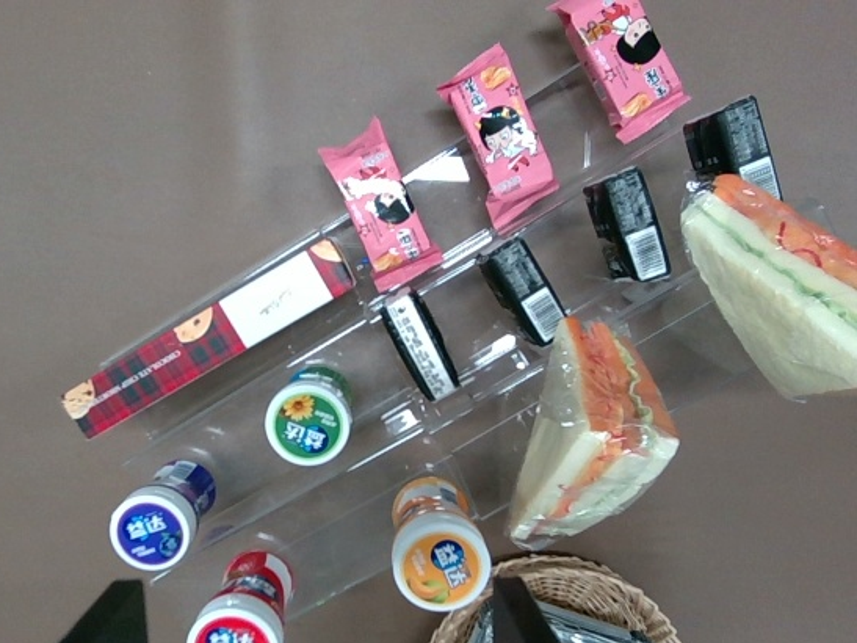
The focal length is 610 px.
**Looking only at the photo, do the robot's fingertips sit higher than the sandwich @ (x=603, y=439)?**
no

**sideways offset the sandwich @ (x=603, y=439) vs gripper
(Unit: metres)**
0.130 m right

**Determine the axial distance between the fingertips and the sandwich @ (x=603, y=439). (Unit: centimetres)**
14.9 cm

